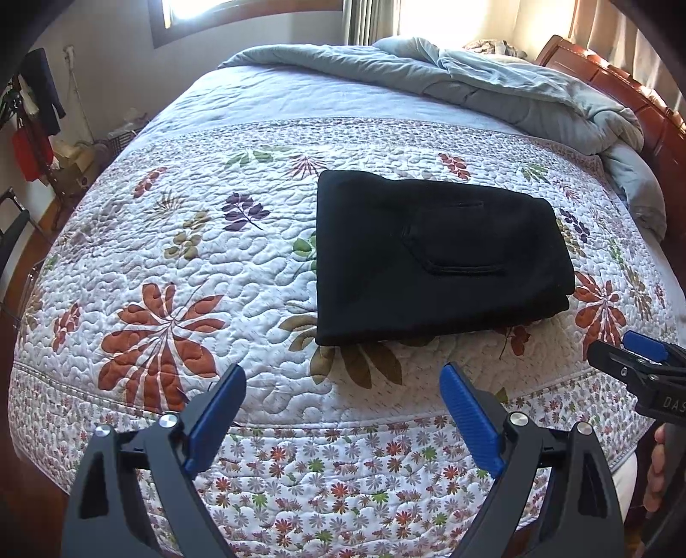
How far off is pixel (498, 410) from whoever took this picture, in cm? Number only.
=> 7.8
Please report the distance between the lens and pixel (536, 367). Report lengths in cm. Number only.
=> 23.2
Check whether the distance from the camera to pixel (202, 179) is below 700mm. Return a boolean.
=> True
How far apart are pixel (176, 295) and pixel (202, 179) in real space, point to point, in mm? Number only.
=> 235
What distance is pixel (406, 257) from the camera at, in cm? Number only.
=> 25.1
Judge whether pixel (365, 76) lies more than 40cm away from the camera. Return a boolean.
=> True
